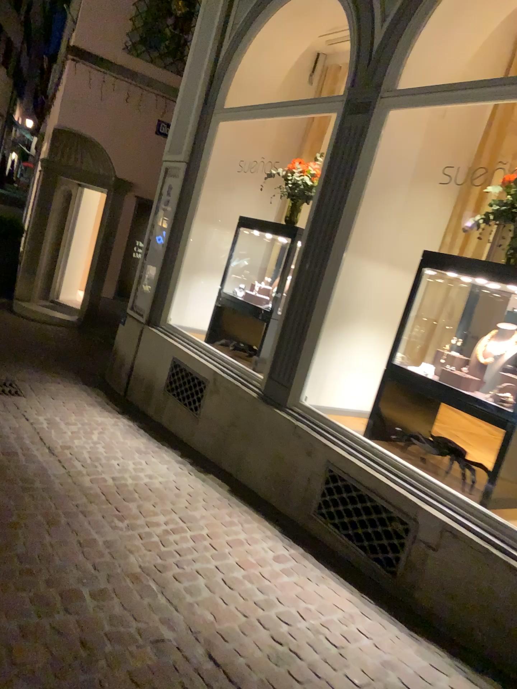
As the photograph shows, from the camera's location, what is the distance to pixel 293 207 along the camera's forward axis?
4.83m

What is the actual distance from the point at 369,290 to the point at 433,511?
1.63 metres

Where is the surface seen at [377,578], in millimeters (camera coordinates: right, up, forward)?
(594, -1203, 2846)

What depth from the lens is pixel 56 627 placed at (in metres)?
2.03

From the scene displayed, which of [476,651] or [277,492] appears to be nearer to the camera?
[476,651]

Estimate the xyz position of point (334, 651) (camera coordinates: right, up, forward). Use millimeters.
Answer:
(297, -1225, 2229)

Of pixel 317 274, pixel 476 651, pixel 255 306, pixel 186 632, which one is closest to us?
pixel 186 632

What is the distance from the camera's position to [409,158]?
3.75 metres

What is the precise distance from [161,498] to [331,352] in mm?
1426

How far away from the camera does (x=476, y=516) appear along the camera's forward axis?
263 cm

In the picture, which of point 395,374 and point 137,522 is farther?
point 395,374

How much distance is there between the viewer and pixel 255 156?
196 inches

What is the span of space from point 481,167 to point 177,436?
2940 mm

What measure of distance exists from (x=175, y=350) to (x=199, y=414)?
2.30 feet

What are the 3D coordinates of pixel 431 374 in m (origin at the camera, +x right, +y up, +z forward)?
(0.99, -0.21, 3.29)

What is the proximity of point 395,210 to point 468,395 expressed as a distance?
1371mm

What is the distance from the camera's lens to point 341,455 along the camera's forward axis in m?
3.23

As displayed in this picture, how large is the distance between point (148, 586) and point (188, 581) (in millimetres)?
193

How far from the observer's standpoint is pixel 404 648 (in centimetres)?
235

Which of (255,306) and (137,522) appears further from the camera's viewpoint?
(255,306)

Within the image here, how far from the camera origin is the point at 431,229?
13.0 feet

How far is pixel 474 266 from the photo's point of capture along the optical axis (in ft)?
10.4

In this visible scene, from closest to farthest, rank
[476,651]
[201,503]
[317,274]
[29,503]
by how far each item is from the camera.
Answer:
[476,651] < [29,503] < [201,503] < [317,274]
